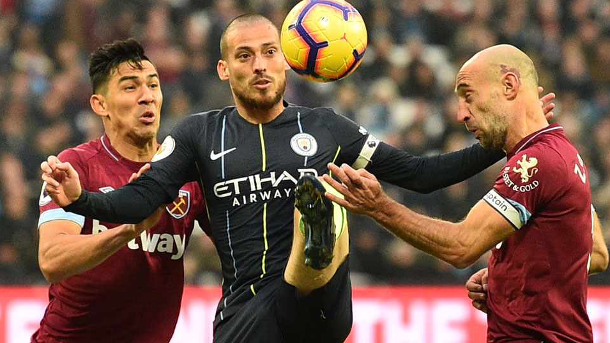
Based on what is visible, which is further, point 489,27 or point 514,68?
point 489,27

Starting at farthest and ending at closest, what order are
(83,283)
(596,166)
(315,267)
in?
1. (596,166)
2. (83,283)
3. (315,267)

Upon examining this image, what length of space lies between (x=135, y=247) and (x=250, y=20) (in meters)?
1.42

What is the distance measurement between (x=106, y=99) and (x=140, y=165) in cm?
48

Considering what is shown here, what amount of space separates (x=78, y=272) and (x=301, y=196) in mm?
1766

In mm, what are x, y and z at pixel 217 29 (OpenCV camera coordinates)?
(-983, -1600, 22049)

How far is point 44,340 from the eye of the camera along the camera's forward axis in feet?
33.5

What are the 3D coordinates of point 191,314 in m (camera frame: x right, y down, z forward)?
(-0.92, 1.17, 16.04)

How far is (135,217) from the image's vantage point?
8.96 meters

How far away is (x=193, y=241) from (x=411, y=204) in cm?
228

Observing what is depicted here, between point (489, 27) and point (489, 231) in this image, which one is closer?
point (489, 231)

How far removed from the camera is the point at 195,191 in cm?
1057

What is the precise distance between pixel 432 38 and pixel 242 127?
1408cm

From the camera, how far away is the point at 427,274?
1953cm

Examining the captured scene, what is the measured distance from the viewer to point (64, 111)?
2035 centimetres

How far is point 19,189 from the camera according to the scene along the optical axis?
19.1 m

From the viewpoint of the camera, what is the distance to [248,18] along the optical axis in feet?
31.6

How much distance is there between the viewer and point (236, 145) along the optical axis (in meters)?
9.45

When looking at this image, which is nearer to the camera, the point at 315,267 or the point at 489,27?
the point at 315,267

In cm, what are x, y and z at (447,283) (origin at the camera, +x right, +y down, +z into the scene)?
(138, 109, 1904)

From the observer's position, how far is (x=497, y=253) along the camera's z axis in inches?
348

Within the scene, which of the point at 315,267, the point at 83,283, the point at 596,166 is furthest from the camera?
the point at 596,166

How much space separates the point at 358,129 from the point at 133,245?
1.35m
